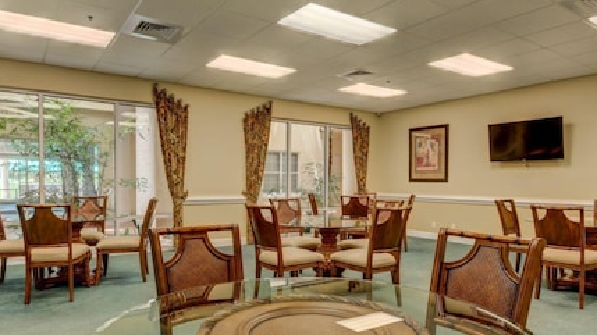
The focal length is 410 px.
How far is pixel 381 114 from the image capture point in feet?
29.7

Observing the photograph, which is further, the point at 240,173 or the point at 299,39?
the point at 240,173

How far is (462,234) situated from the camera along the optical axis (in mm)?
2089

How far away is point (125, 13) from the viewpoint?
3676mm

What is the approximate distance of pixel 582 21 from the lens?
394 cm

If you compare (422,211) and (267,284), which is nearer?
(267,284)

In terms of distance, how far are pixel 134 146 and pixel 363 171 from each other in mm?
4672

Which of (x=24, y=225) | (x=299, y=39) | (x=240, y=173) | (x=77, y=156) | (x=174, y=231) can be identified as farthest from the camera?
(x=240, y=173)

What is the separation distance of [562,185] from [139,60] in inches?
249

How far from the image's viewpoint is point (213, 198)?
264 inches

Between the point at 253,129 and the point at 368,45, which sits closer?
the point at 368,45

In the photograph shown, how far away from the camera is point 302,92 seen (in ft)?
23.0

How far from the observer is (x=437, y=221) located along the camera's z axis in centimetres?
783

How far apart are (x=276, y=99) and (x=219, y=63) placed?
2.34 m

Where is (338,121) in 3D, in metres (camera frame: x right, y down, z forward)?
(0.82, -0.95, 8.47)

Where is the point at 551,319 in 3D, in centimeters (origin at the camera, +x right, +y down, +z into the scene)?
(209, 126, 345)

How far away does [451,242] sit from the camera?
7383 millimetres

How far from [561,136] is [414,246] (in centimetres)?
275

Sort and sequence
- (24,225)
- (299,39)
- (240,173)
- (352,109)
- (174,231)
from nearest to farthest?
(174,231) < (24,225) < (299,39) < (240,173) < (352,109)

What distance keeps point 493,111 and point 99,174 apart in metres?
6.49

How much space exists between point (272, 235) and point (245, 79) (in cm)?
326

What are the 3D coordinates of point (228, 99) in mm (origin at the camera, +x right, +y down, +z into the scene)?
(-1202, -1168, 6952)

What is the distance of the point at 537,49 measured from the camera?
475 cm
